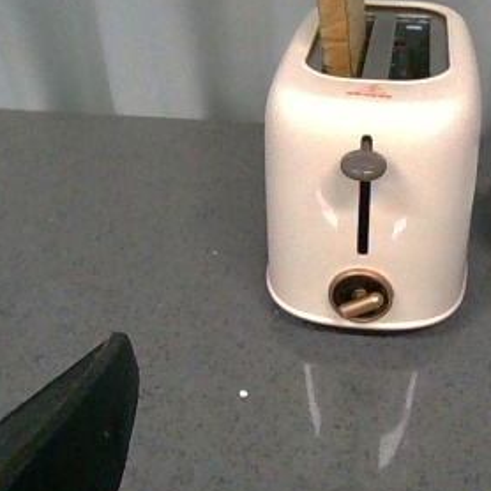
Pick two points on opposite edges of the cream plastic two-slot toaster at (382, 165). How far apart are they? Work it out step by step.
Actual span ~ 12.0 cm
Opposite edges: (265, 165), (475, 165)
Apparent span = 475 - 265 = 210 px
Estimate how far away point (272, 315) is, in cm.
47.4
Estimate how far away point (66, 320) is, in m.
0.47
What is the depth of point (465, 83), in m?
0.40
